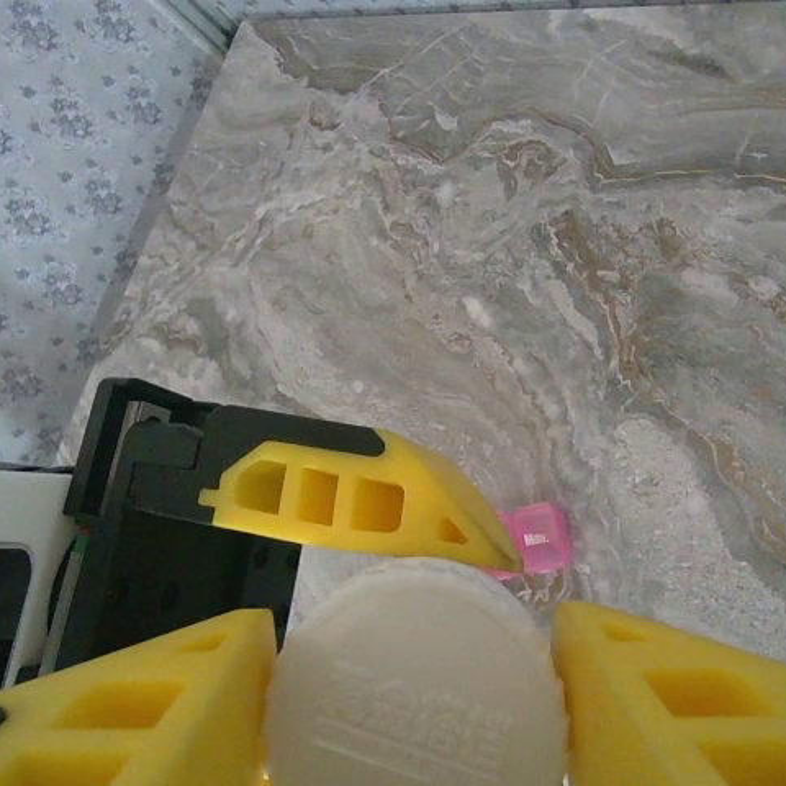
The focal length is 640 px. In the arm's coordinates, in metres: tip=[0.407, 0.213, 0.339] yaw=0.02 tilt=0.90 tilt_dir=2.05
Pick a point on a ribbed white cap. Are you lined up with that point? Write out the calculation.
Ribbed white cap: at (411, 696)
Where the gripper would land if lowered straight down: (413, 635)
Offset right in the picture ≈ 0.004 m
Offset up in the picture ≈ -0.007 m
Picture right, in the arm's axes = (cos(yaw), sin(yaw)) = (cos(0.02), sin(0.02)) = (1.000, 0.020)
Picture up, in the arm's axes = (-sin(yaw), cos(yaw)) = (-0.020, 1.000)
Move = offset right · picture right + offset up · picture up = 0.004 · (1.000, 0.020) + (-0.007) · (-0.020, 1.000) = (0.004, -0.007) m
Target = tip + move = (0.407, 0.213) + (0.004, -0.007) = (0.411, 0.206) m
Distance to move = √(0.004² + (-0.007)²) = 0.008 m
Lined up (within 0.02 m)? 0.008 < 0.02, so yes
